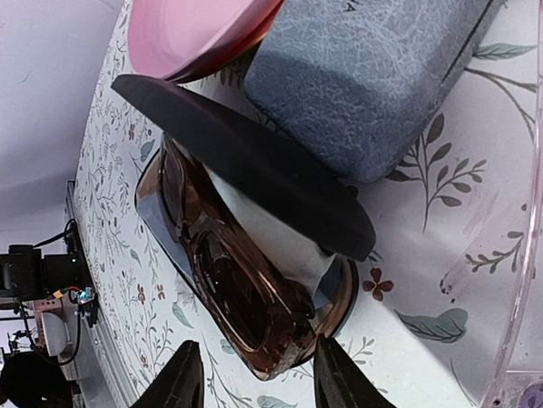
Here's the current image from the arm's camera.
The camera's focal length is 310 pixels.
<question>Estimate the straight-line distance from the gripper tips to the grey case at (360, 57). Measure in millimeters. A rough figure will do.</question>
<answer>Something like 98 mm.</answer>
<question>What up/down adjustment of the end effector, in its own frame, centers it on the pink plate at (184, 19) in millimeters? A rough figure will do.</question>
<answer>Go 118 mm up.</answer>
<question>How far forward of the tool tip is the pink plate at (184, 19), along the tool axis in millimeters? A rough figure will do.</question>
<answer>170 mm along the approach axis.</answer>
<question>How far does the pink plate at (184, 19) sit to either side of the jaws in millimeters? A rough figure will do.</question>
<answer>Something like 51 mm left.</answer>
